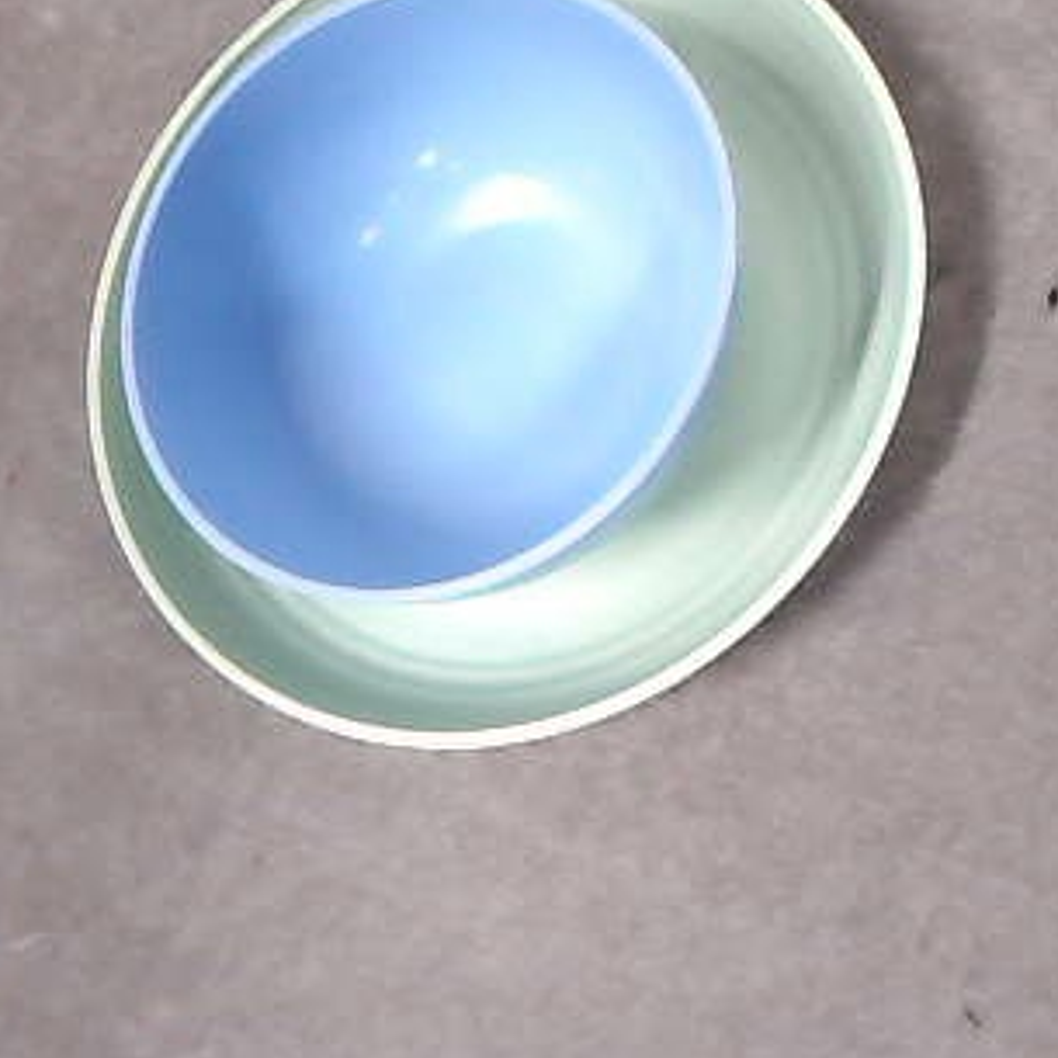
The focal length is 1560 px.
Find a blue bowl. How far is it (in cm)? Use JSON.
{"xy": [428, 282], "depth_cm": 38.1}
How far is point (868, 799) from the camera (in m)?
0.321
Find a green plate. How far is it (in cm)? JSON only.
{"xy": [518, 664], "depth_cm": 34.7}
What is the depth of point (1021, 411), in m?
0.329
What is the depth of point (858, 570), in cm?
33.3
